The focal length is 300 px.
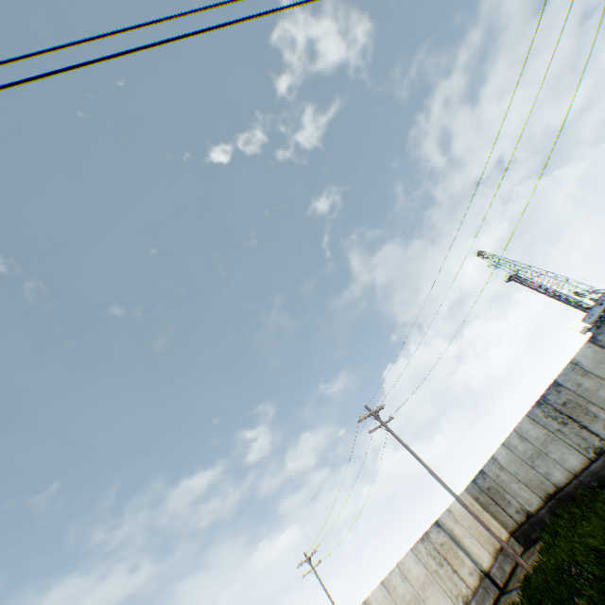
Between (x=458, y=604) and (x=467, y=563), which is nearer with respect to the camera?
(x=458, y=604)

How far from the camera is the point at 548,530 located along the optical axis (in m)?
14.2

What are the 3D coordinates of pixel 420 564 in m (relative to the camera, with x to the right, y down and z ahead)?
(5.96, 13.28, 15.31)

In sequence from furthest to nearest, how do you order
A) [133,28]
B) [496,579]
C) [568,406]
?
[496,579] → [568,406] → [133,28]

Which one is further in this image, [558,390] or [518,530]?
[518,530]

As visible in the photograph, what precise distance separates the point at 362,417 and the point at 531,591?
9187 millimetres

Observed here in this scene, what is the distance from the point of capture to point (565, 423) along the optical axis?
14422 millimetres

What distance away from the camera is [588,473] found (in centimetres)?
1402

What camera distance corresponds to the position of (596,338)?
1305cm

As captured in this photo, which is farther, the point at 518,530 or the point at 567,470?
the point at 518,530

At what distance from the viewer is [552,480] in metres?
15.3

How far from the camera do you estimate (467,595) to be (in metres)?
14.6

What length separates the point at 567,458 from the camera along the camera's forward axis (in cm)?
1459

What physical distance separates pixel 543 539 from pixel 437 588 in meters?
5.50

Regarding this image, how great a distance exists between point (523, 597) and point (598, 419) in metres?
7.93

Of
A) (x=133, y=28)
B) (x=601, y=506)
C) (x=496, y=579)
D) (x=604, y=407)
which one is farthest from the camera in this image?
(x=496, y=579)

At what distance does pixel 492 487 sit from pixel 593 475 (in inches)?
207

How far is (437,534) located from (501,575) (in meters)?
3.26

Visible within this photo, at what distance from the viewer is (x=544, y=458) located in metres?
15.4

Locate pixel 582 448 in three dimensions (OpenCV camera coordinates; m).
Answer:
(13.03, 6.79, 14.06)

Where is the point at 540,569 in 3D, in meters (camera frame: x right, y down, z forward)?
(9.22, 10.35, 11.73)

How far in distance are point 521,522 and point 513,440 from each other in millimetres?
4830

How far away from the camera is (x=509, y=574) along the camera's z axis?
53.1ft
